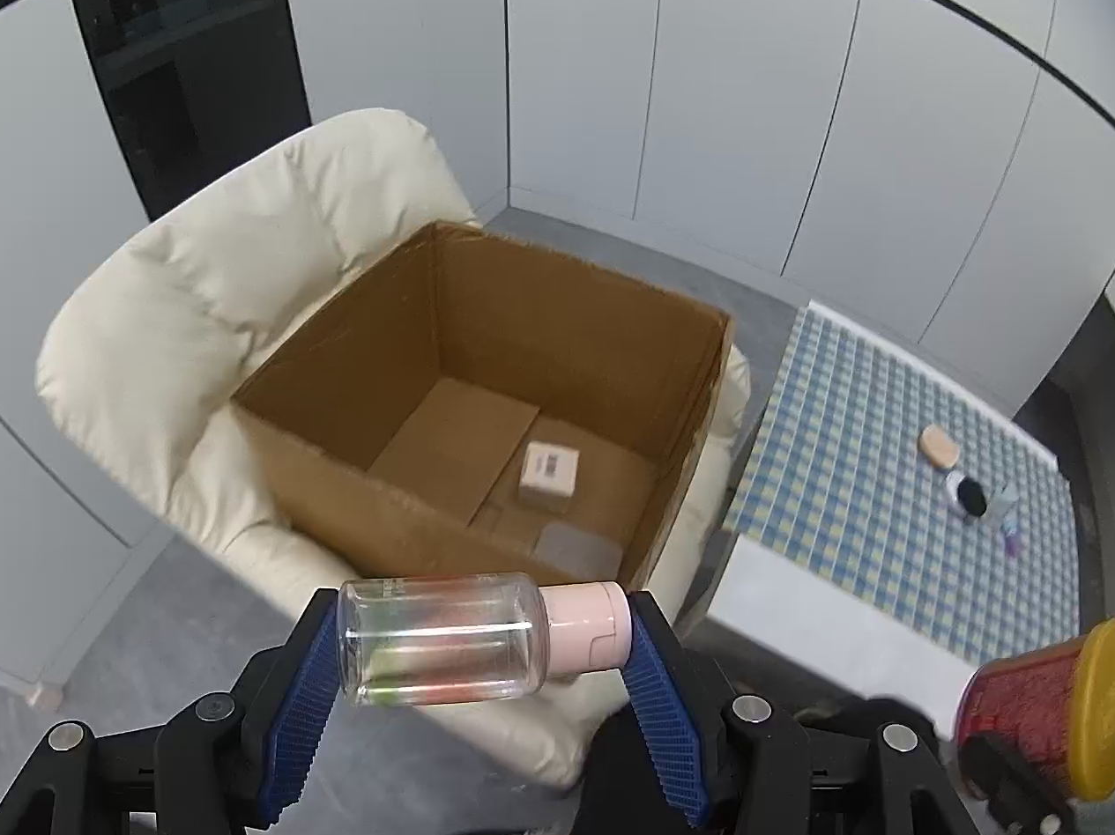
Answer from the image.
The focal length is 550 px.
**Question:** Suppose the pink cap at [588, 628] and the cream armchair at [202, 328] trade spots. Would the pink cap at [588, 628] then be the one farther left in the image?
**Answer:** Yes.

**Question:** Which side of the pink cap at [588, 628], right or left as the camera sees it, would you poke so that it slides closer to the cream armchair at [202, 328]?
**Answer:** Right.

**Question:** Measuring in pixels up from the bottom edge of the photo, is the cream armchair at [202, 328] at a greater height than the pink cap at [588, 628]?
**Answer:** Yes.

